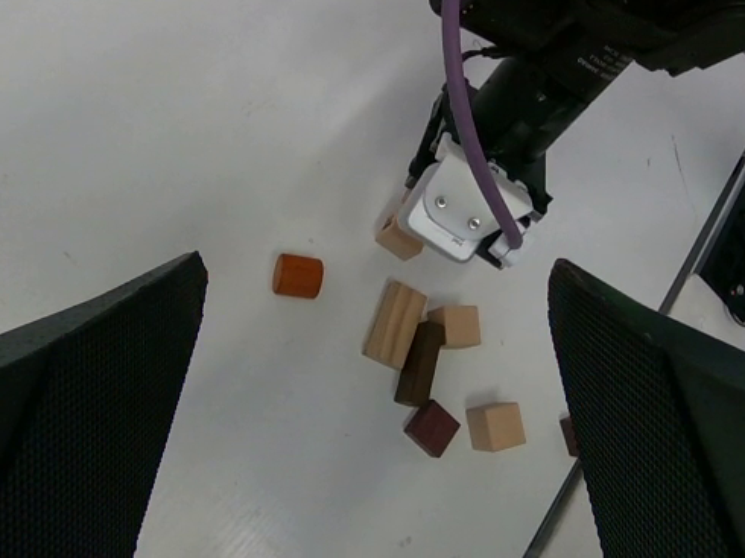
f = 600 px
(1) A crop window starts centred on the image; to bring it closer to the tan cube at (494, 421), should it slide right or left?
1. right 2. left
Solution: 1
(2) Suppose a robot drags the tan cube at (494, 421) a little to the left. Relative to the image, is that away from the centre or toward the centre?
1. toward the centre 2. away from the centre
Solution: 1
